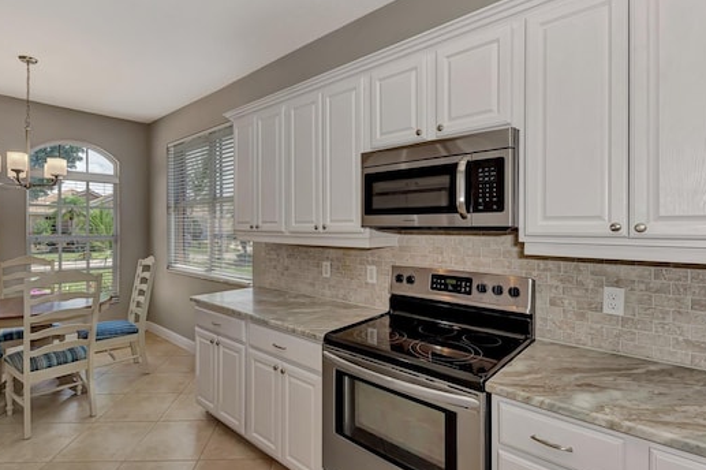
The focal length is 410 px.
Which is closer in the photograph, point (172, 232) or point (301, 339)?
point (301, 339)

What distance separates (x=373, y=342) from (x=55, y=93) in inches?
168

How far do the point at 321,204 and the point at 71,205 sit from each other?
12.6 ft

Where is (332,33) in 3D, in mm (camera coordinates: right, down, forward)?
(-151, -1436, 2880)

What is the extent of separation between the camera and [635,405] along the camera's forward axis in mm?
1296

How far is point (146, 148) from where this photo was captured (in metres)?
5.27

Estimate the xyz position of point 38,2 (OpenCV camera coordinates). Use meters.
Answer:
(-1.91, -1.41, 2.36)

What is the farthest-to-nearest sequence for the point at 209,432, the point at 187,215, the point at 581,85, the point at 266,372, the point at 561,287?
the point at 187,215 > the point at 209,432 > the point at 266,372 > the point at 561,287 > the point at 581,85

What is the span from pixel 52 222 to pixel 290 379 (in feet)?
13.0

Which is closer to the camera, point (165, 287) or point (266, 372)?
point (266, 372)

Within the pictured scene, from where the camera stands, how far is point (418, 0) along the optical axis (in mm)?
2392

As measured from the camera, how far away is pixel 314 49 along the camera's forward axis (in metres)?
3.03

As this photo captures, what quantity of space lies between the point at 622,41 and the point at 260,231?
7.41 feet

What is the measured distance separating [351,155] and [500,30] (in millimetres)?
930

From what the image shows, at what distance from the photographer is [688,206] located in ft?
4.40

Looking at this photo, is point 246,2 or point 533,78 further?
point 246,2

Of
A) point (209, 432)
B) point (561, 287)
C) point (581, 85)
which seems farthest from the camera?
point (209, 432)

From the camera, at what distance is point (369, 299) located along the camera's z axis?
103 inches

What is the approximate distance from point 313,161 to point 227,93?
205 cm

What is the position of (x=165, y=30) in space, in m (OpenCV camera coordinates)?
(-1.31, -1.43, 2.77)

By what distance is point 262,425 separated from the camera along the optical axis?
2.41 metres

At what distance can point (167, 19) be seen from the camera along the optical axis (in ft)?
8.60

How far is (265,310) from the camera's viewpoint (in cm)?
252
